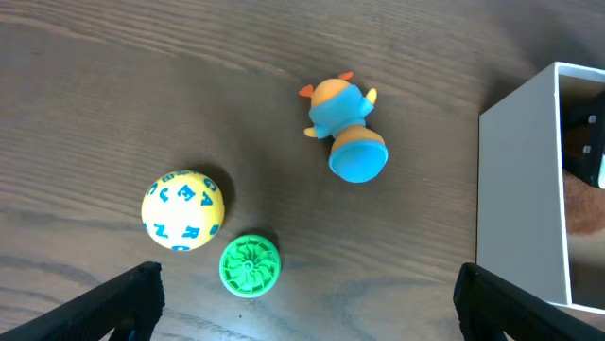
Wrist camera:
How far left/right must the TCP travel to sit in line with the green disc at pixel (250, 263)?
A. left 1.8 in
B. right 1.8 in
A.
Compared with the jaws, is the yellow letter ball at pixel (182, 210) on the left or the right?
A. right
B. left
B.
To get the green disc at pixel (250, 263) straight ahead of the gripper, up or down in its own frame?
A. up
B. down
B.
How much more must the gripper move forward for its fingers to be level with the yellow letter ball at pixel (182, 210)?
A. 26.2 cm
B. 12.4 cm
B.
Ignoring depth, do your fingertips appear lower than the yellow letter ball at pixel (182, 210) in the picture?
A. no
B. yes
B.
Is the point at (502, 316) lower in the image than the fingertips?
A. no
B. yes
B.
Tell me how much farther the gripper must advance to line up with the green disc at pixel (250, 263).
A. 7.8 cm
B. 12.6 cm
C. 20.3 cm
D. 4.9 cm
B.
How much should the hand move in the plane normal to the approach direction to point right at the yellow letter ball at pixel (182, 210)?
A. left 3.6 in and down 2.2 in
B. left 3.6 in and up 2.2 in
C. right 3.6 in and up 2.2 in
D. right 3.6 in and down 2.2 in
A.
